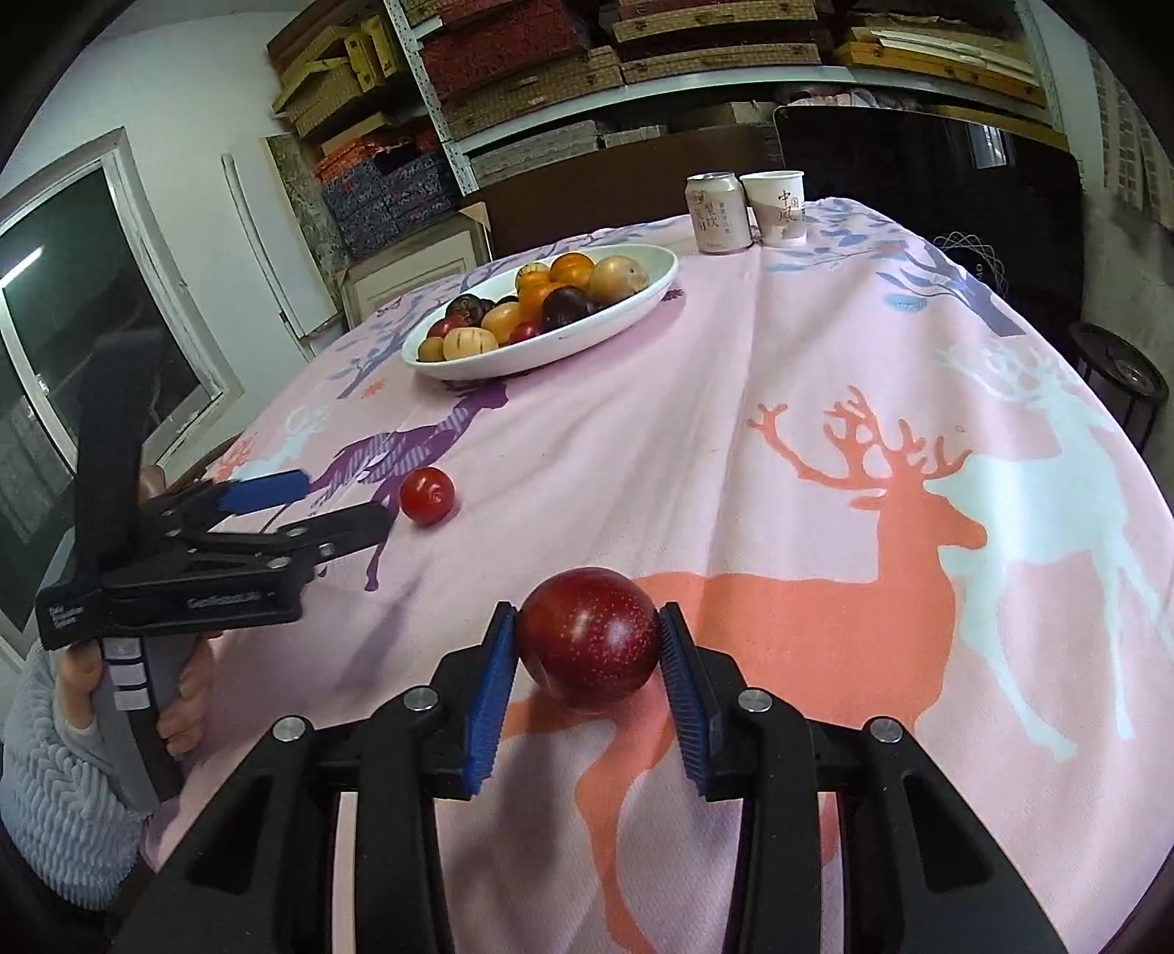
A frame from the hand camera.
**Estimate the red fruit near x=588, y=641's real width, not how big it looks in the image. No need to be exact. Answer in a sentence.**
The width of the red fruit near x=588, y=641 is 4 cm.

**Tell me: the tomato near x=425, y=492 or the red fruit near x=588, y=641, which is nearer the camera? Answer in a sentence.**
Comparing the tomato near x=425, y=492 and the red fruit near x=588, y=641, the smaller distance from the camera belongs to the red fruit.

**How much is the distance from the red fruit near x=588, y=641 to the tomato near x=425, y=492? No need to be exact. Answer in a sentence.**
The estimated distance from the tomato near x=425, y=492 to the red fruit near x=588, y=641 is 15 cm.

**Camera distance of the paper cup? No need to be exact. Answer in a sentence.**
The range from the camera to the paper cup is 36 cm.

